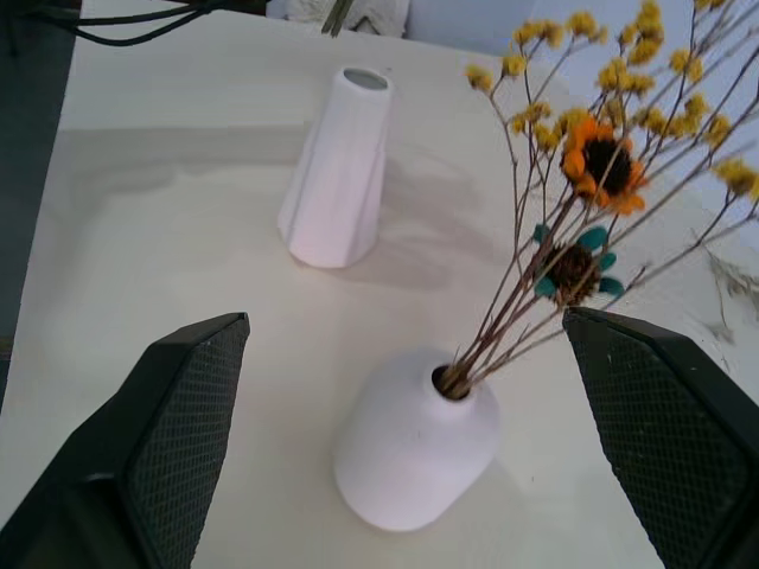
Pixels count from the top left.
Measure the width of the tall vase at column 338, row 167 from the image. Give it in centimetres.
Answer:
Just about 6.3 centimetres.
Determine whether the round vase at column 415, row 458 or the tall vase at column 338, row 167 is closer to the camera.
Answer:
Looks like the round vase.
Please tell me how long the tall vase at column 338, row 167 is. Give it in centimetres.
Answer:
It's 14.6 centimetres long.
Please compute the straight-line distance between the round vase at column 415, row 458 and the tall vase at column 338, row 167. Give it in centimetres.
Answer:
About 19.9 centimetres apart.
